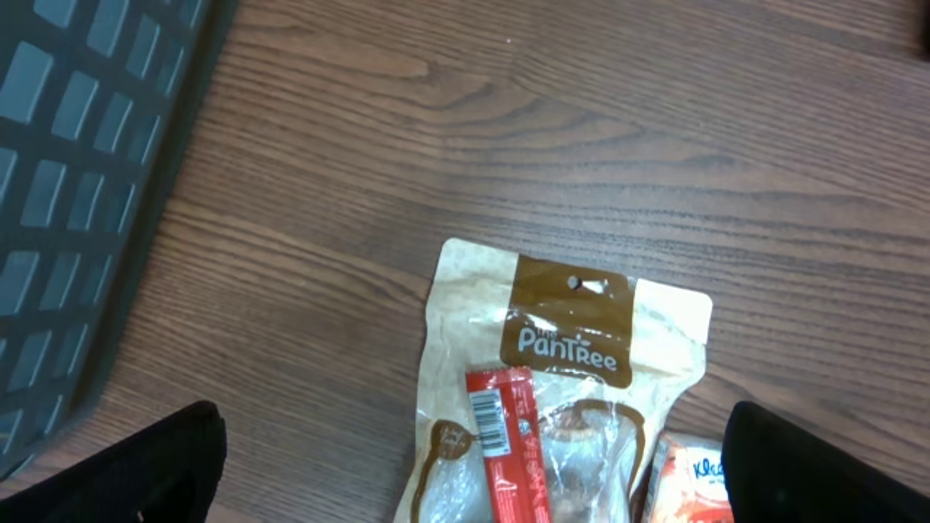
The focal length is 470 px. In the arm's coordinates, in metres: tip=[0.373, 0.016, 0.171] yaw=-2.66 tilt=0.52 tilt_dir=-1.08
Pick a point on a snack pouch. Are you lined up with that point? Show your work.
Snack pouch: at (605, 331)
Where the gripper would land: (466, 345)
Gap right in the image ~ 0.076 m
Gap up in the image ~ 0.007 m
Image right, in the arm's axes = (cos(yaw), sin(yaw)) = (cos(-2.66), sin(-2.66)) = (-0.886, -0.463)
Image up, in the arm's axes = (-sin(yaw), cos(yaw)) = (0.463, -0.886)
Move = gap right * image right + gap up * image up = 0.076 * (-0.886, -0.463) + 0.007 * (0.463, -0.886) = (-0.064, -0.041) m
New position = tip + move = (0.373, 0.016) + (-0.064, -0.041) = (0.309, -0.025) m
Distance to move = sqrt((-0.064)**2 + (-0.041)**2) = 0.076 m
Lined up (within 0.02 m)? 0.076 >= 0.02, so no
